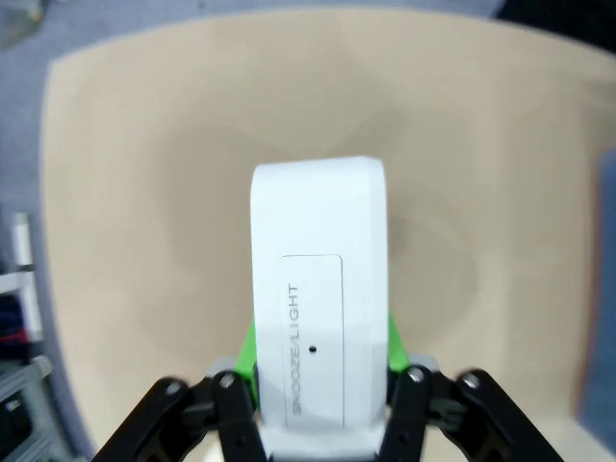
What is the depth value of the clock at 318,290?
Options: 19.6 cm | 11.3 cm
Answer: 11.3 cm
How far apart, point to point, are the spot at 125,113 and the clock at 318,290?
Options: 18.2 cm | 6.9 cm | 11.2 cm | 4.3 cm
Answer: 18.2 cm
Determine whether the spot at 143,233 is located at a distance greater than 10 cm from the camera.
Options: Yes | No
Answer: Yes
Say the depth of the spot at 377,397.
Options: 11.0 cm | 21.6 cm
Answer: 11.0 cm
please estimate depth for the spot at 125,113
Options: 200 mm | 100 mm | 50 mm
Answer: 200 mm
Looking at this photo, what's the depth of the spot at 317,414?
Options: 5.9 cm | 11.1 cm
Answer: 11.1 cm
